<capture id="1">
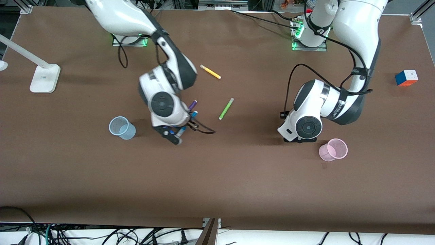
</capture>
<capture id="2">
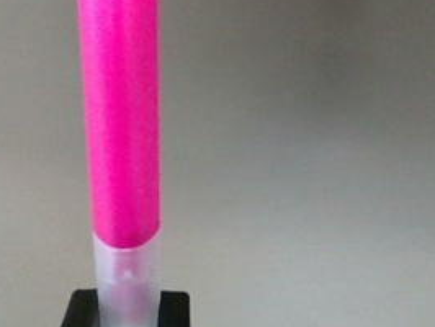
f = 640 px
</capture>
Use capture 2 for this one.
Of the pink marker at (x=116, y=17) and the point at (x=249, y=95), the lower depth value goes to the pink marker at (x=116, y=17).
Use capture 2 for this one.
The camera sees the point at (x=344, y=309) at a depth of 35.9 centimetres.
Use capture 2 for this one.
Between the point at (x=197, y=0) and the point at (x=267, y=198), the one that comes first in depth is the point at (x=197, y=0).
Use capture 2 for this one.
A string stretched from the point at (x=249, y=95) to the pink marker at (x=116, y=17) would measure 17.4 centimetres.
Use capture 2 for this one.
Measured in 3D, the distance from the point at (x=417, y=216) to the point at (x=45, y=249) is 20.7 centimetres.
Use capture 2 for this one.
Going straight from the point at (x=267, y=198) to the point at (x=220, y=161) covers 3.1 centimetres.
